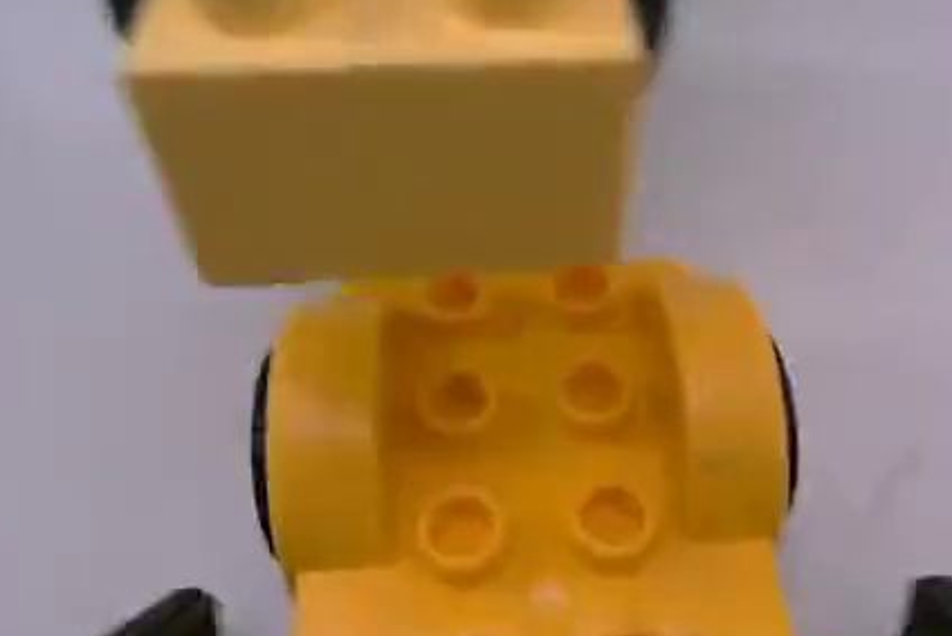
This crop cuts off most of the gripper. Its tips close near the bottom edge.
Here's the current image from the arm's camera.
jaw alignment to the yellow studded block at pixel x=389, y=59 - Left by 11 millimeters, then up by 63 millimeters.
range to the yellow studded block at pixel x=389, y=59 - 53 millimeters.
